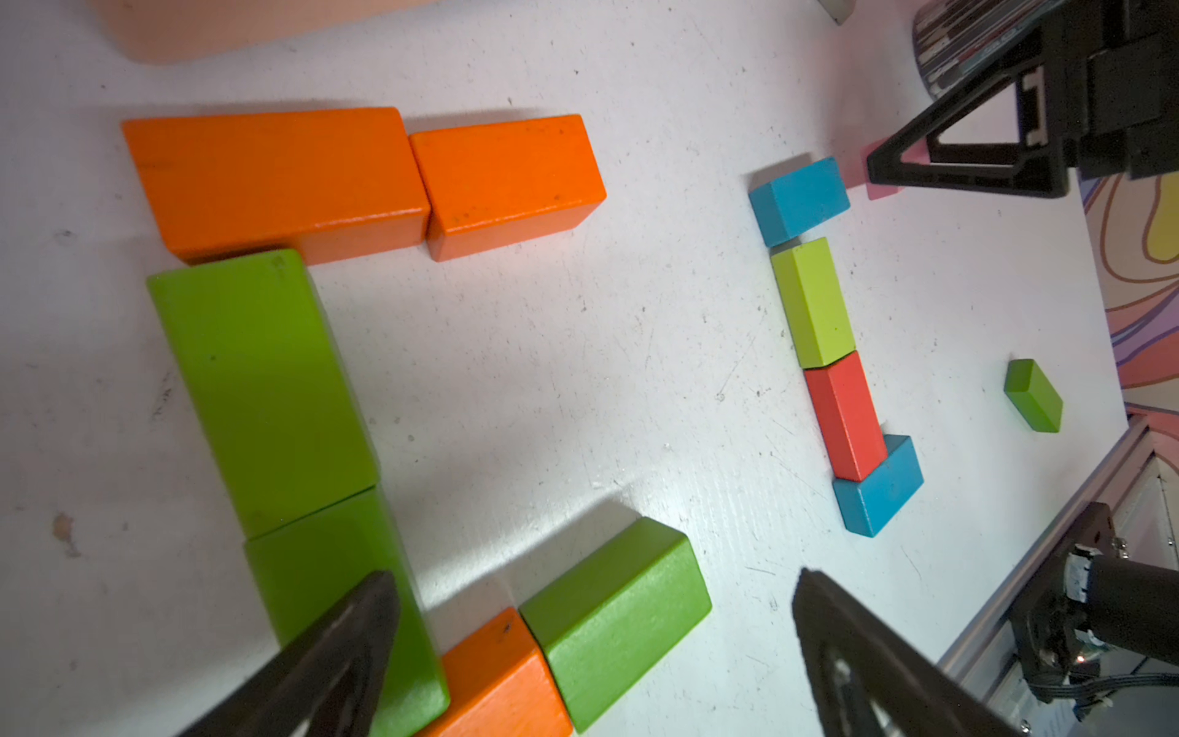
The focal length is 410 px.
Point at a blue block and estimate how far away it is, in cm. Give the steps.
Position in the image: (800, 201)
Edge pixels: (788, 174), (811, 227)
Size in the image = √((811 - 788)² + (227 - 174)²) = 58 px
True size ≈ 2.8 cm
Distance = focal length · true size / size in the image = 410 · 2.8 / 58 = 19.8 cm
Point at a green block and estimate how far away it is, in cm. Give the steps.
Position in the image: (616, 612)
Edge pixels: (551, 669), (696, 561)
Size in the image = √((696 - 551)² + (669 - 561)²) = 181 px
True size ≈ 5.8 cm
Distance = focal length · true size / size in the image = 410 · 5.8 / 181 = 13.1 cm
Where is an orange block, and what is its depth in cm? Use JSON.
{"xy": [309, 182], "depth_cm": 10.4}
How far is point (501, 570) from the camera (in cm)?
14.4
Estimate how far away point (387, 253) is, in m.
0.14
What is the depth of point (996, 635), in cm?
29.0
